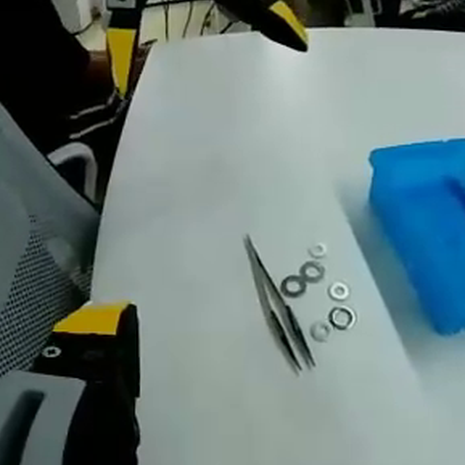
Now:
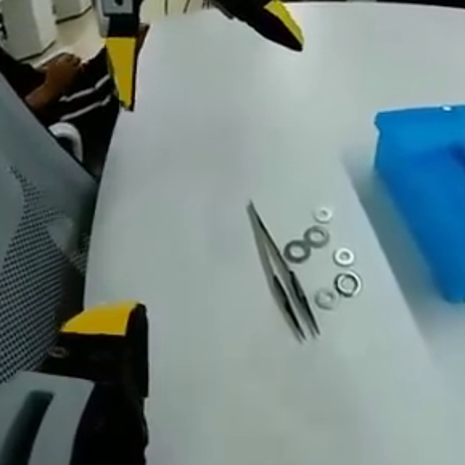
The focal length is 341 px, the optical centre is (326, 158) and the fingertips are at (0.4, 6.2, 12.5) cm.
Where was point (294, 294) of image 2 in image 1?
[290, 327]
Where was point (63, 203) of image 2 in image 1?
[65, 232]
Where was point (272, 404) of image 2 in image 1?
[268, 431]
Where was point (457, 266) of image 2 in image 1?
[449, 299]
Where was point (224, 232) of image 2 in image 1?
[220, 263]
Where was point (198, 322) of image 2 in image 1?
[197, 351]
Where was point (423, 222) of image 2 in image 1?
[417, 256]
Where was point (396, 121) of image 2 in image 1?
[391, 157]
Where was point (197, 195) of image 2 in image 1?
[195, 228]
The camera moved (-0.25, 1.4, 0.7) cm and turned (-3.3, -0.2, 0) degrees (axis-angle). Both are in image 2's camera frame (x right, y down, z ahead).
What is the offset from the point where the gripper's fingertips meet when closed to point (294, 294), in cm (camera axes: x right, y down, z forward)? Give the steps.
Match in image 1: (290, 327)
Lens distortion: too large to triangulate
Estimated depth ≈ 21.5 cm
Right of the camera ≈ -2.1 cm
Down from the camera ≈ 9.1 cm
Offset = (right, down, depth) - fingertips = (-2.1, 9.1, 21.5) - (0.4, 6.2, 12.5) = (-2.5, 2.9, 9.0) cm
Would the fingertips close on that exact spot? no
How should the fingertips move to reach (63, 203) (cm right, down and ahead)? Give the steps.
Match in image 1: (65, 232)
Lens distortion: too large to triangulate
Estimated depth ≈ 23.3 cm
Right of the camera ≈ -23.2 cm
Down from the camera ≈ 4.0 cm
Offset = (right, down, depth) - fingertips = (-23.2, 4.0, 23.3) - (0.4, 6.2, 12.5) = (-23.6, -2.2, 10.8) cm
Would the fingertips close on that exact spot? no
